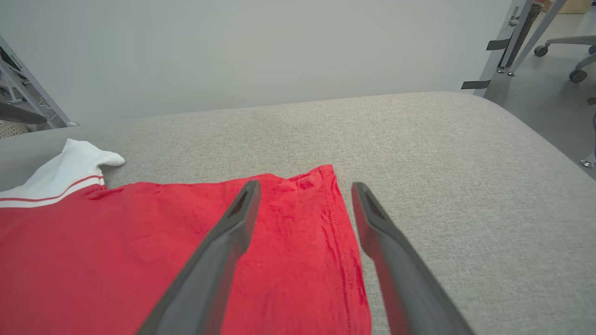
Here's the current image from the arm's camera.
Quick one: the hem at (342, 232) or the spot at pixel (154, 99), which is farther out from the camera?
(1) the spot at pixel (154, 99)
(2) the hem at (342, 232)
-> 1
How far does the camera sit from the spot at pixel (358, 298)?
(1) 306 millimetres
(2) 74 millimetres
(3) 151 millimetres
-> 3
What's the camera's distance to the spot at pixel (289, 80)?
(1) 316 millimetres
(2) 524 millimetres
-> 2
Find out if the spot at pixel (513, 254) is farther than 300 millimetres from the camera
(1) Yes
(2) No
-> 2
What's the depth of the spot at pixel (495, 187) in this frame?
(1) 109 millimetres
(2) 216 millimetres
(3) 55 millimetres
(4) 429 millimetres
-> 2
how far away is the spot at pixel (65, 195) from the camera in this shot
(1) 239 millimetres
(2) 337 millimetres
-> 1
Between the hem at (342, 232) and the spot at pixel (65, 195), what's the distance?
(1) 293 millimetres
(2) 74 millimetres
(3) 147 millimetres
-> 1
